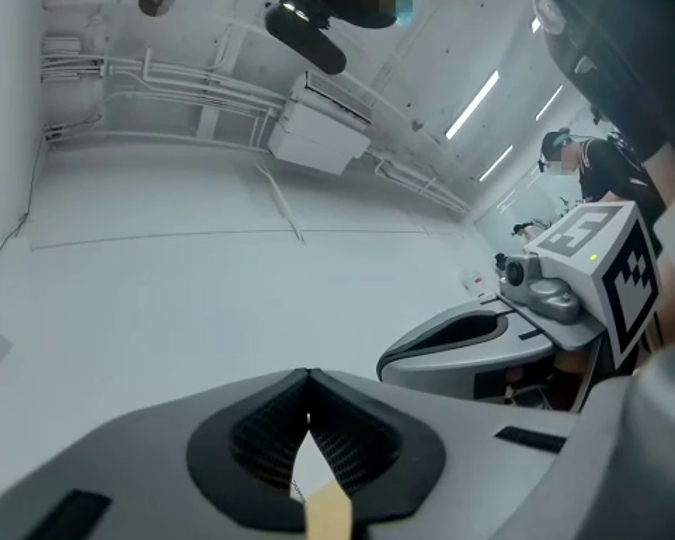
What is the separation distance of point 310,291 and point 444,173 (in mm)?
4334

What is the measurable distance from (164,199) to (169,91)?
2.813 ft

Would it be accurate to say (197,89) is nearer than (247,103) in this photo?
Yes

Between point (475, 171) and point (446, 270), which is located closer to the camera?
point (446, 270)

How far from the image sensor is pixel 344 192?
2454mm

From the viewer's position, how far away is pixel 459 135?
3419 millimetres

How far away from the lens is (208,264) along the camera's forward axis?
993 millimetres

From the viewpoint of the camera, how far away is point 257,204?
4.861 feet

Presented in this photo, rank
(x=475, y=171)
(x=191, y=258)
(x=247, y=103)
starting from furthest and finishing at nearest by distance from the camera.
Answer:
(x=475, y=171), (x=247, y=103), (x=191, y=258)

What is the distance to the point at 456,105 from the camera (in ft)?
8.99

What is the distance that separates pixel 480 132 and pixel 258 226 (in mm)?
4915

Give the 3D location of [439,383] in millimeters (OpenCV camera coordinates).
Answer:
(60, 65, 111)

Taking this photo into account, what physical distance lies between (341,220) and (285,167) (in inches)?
33.33

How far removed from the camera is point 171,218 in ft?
3.27

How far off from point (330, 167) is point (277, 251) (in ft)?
4.24

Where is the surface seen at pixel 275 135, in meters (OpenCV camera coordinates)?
(-0.533, -1.240, 1.679)

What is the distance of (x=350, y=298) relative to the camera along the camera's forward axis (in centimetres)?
145.8

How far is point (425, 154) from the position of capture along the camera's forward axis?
3461mm

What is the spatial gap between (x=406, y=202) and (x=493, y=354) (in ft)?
12.62

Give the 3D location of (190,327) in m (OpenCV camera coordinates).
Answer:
(-0.630, 0.258, 0.771)

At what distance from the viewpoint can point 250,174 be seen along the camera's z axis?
1652 millimetres

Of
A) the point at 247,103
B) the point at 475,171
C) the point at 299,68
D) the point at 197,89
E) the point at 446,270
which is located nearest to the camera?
the point at 197,89

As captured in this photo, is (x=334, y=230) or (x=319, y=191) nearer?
(x=334, y=230)
